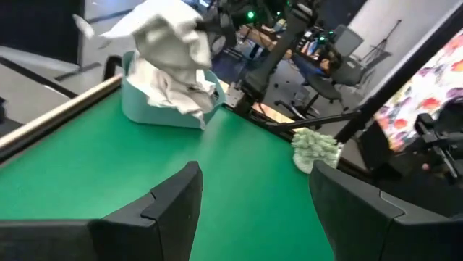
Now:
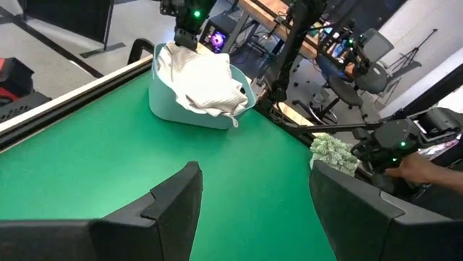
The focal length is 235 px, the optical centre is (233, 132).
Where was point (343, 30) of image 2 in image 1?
[314, 29]
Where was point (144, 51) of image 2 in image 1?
[117, 66]
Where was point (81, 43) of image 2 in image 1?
[54, 66]
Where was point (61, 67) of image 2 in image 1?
[34, 93]
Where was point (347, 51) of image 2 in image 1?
[320, 48]
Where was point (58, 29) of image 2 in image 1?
[28, 55]
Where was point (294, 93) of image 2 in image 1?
[276, 94]
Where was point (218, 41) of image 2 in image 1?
hidden
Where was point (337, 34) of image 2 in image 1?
[309, 33]
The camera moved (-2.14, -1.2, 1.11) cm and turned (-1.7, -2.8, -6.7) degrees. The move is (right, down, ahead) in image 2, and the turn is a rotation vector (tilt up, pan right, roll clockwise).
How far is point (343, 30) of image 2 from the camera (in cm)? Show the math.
Same point in image 1: (314, 29)
Lens distortion: small
Without the rotation = (314, 29) rotated by (1.7, 2.8, 6.7) degrees = (341, 30)
Disparity in x = 341 - 343 = -2 px, too small to triangulate
Depth ≈ 222.3 cm
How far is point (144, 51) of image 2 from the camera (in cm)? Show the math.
Same point in image 1: (117, 66)
Lens distortion: small
Without the rotation = (117, 66) rotated by (1.7, 2.8, 6.7) degrees = (139, 48)
Disparity in x = 139 - 144 = -5 px, too small to triangulate
Depth ≈ 73.9 cm
